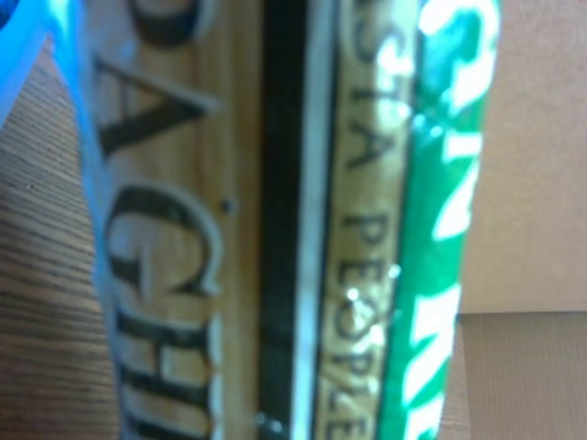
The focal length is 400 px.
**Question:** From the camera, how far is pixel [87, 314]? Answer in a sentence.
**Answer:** From where the picture was taken, pixel [87, 314] is about 142 millimetres away.

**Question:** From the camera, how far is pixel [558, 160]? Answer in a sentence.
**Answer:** From where the picture was taken, pixel [558, 160] is about 311 millimetres away.

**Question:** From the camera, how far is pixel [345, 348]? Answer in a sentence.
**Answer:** From where the picture was taken, pixel [345, 348] is about 63 millimetres away.

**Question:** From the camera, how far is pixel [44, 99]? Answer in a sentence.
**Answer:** From where the picture was taken, pixel [44, 99] is about 139 millimetres away.

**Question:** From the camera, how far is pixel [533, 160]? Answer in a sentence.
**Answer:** From where the picture was taken, pixel [533, 160] is about 314 millimetres away.

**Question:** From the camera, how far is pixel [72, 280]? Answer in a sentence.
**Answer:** From where the picture was taken, pixel [72, 280] is about 140 millimetres away.

